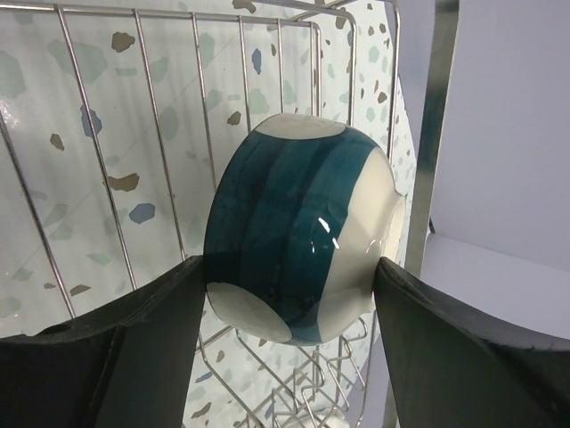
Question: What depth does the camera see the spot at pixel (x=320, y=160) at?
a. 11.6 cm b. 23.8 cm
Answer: a

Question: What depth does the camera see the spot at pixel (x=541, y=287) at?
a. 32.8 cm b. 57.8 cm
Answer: b

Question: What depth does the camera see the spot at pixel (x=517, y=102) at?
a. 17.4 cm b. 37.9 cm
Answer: b

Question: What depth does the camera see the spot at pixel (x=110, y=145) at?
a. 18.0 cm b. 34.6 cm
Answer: a

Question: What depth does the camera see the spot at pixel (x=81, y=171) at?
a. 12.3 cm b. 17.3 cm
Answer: b

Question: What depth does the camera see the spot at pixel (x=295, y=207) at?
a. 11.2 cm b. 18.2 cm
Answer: a

